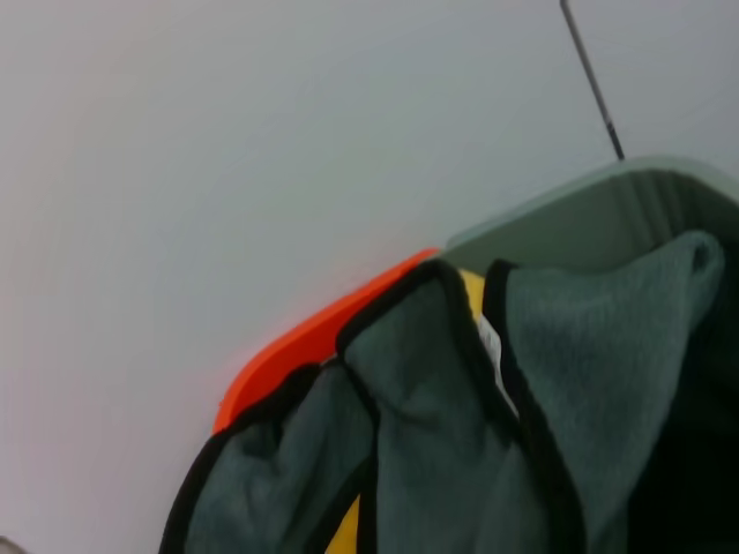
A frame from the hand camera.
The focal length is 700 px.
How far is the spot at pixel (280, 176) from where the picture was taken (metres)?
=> About 0.375 m.
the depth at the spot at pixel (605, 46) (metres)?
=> It's roughly 0.396 m from the lens.
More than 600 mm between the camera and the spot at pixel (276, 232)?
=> No
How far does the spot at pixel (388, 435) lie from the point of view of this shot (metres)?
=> Depth: 0.308 m.
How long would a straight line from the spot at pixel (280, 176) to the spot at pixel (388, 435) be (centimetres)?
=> Close to 15.1 cm.
